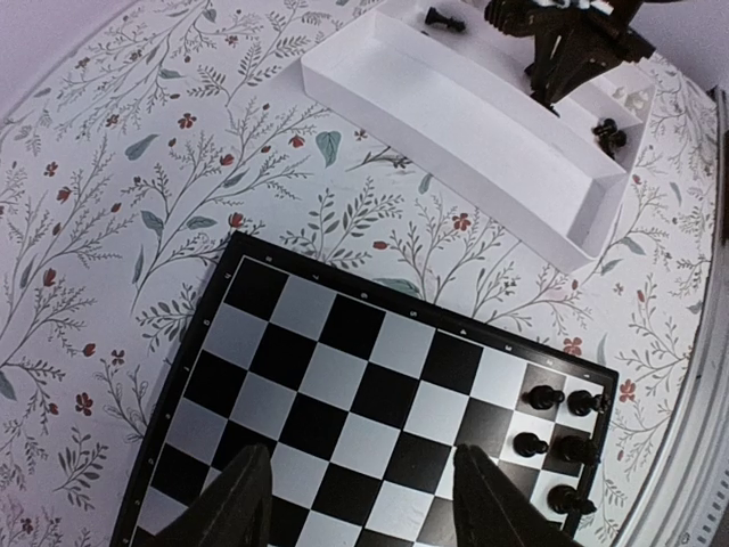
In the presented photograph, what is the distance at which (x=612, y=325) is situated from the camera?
253mm

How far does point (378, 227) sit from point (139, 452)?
217 mm

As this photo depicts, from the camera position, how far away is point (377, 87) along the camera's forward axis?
304mm

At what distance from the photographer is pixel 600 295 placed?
26.0 cm

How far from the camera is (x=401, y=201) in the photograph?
27.3 cm

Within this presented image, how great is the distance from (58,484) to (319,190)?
0.970 feet

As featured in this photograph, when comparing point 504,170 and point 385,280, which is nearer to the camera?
point 385,280

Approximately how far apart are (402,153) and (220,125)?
14.8 centimetres

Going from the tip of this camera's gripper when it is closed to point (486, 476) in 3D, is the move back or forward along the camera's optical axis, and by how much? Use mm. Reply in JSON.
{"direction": "back", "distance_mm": 20}

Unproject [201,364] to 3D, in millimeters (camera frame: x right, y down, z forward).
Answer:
(-95, 57, 214)

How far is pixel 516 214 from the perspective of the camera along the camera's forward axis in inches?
9.80

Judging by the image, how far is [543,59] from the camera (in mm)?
268

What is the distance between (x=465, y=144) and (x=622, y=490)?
0.299 m

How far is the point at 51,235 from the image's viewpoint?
250mm

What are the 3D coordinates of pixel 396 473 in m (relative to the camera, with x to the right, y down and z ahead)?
(0.021, 0.117, 0.201)

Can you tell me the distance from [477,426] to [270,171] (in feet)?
0.733

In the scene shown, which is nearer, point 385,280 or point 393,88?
point 385,280

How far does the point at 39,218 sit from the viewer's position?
0.253 meters

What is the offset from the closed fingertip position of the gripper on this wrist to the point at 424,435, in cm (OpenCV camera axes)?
(3.6, 4.5, 11.5)

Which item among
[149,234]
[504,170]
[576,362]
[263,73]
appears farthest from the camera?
[263,73]

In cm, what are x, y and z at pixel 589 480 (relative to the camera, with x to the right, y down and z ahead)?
(15.2, 14.1, 20.1)

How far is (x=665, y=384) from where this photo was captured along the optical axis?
0.785ft

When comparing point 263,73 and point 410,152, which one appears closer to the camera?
point 410,152

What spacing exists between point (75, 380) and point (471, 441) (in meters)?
0.269

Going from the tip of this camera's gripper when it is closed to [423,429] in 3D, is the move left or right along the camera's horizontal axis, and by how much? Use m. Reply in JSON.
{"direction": "right", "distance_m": 0.036}

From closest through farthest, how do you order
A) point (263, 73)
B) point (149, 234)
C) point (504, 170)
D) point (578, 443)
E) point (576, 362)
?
1. point (578, 443)
2. point (576, 362)
3. point (149, 234)
4. point (504, 170)
5. point (263, 73)

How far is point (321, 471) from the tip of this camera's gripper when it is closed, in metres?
0.125
